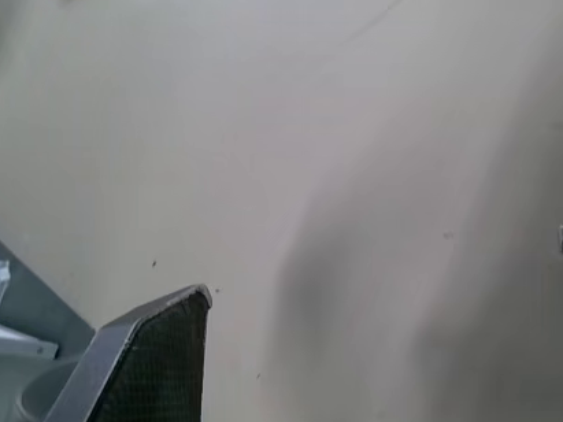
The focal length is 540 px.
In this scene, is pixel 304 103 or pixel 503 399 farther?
pixel 304 103

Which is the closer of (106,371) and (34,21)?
(106,371)

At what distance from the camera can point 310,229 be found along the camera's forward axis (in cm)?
13.5

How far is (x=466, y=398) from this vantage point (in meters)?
0.099

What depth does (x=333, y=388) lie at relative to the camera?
11.6cm

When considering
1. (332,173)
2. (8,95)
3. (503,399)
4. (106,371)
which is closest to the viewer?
(106,371)

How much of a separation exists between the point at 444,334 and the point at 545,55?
6.4 centimetres

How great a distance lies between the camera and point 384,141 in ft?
0.430

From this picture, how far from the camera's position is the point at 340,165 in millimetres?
137

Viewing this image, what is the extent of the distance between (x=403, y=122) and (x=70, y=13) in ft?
0.614

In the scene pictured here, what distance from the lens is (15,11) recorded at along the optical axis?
29.1 centimetres

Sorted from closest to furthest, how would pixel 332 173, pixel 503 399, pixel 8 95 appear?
pixel 503 399 < pixel 332 173 < pixel 8 95

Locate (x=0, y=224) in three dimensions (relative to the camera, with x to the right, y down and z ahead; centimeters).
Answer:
(-11.3, 0.6, 23.1)

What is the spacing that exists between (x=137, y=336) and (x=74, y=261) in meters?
0.125

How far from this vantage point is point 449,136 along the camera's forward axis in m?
0.121

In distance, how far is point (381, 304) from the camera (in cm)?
11.6

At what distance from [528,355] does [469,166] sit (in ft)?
0.140

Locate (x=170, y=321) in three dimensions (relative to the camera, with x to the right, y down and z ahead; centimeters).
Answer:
(-1.7, 1.7, 8.6)

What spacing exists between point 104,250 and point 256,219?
0.207ft

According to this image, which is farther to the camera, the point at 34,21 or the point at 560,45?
the point at 34,21

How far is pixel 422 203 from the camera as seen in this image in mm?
120

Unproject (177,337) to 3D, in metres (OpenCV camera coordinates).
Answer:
(-0.016, 0.020, 0.087)
